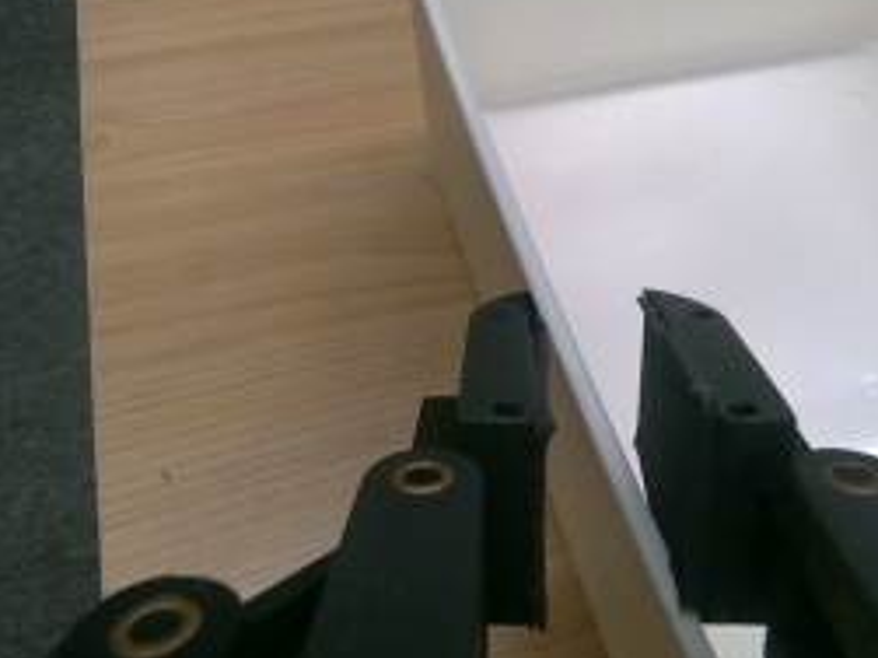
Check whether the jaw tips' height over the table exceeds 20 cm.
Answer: no
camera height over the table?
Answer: about 17.7 cm
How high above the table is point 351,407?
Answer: about 0.0 cm
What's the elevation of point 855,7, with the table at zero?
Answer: about 1.9 cm
